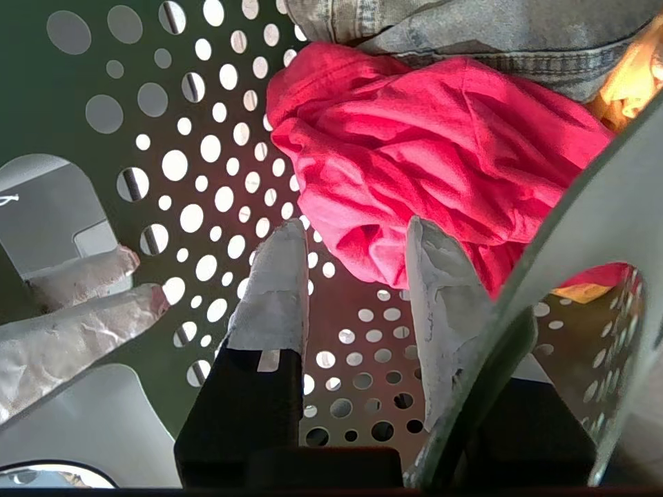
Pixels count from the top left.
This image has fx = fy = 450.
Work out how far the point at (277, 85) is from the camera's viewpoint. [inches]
10 inches
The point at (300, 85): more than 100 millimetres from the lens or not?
yes
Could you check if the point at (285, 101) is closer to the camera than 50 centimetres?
yes
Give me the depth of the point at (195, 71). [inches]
9 inches
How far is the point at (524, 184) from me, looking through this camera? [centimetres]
24 centimetres
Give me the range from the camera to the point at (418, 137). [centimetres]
25 centimetres
